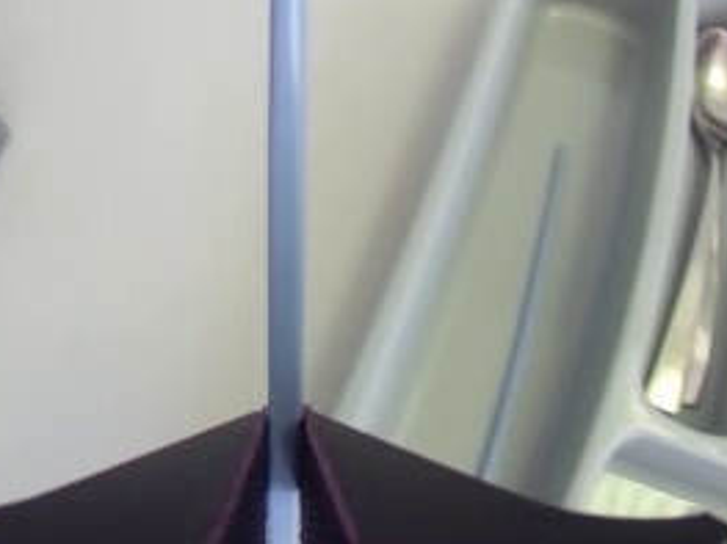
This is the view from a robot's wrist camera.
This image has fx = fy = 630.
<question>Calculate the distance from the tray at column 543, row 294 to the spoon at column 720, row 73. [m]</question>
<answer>Around 0.154 m</answer>
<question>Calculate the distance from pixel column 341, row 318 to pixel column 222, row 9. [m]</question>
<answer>Around 0.207 m</answer>
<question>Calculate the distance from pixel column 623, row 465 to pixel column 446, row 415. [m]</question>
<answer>Around 0.073 m</answer>
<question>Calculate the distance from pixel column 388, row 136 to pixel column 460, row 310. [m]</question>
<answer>Around 0.095 m</answer>
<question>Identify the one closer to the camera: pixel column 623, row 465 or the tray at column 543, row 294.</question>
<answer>Pixel column 623, row 465</answer>
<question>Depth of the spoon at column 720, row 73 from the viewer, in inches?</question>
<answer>Around 10.8 in</answer>
